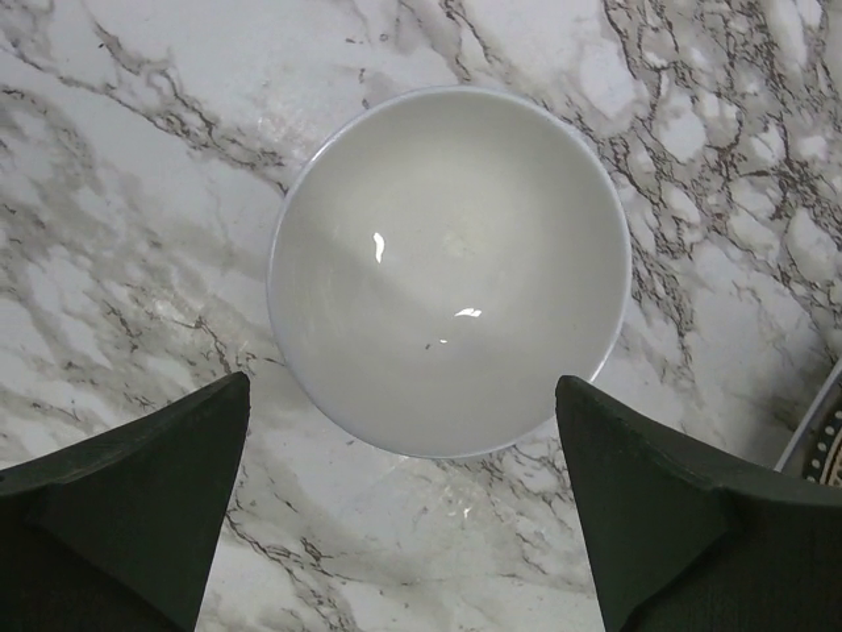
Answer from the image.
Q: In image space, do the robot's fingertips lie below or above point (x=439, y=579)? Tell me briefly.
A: In the photo, the robot's fingertips are above point (x=439, y=579).
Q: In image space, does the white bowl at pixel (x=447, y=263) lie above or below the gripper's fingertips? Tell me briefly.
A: In the 2D image, the white bowl at pixel (x=447, y=263) is above the gripper's fingertips.
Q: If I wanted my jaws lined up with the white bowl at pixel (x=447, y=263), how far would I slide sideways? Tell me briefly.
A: 17 millimeters right, approximately.
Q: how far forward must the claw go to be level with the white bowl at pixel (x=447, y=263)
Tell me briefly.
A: Roughly 85 millimeters ahead of the tips.
